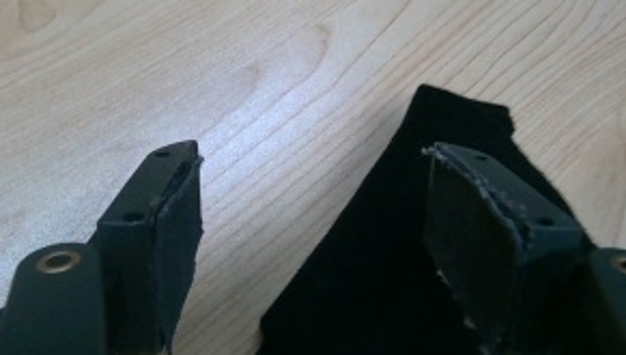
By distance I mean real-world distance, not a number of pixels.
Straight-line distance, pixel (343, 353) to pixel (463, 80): eleven centimetres.
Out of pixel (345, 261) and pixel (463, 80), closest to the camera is pixel (345, 261).
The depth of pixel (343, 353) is ten centimetres.
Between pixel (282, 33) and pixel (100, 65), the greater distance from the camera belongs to pixel (282, 33).
